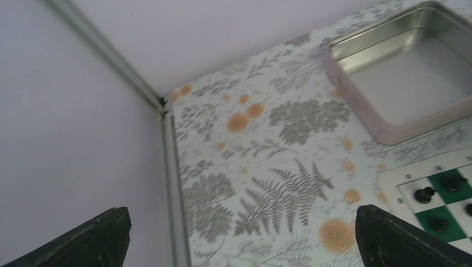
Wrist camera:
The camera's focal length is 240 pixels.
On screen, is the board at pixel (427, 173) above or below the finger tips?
above
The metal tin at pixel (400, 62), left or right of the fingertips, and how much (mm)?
right 269
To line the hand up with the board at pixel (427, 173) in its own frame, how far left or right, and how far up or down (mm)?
right 242 / down 107
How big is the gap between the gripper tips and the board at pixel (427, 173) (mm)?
324
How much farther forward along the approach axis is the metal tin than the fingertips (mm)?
346
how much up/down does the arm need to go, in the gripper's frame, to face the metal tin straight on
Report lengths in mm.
up 9
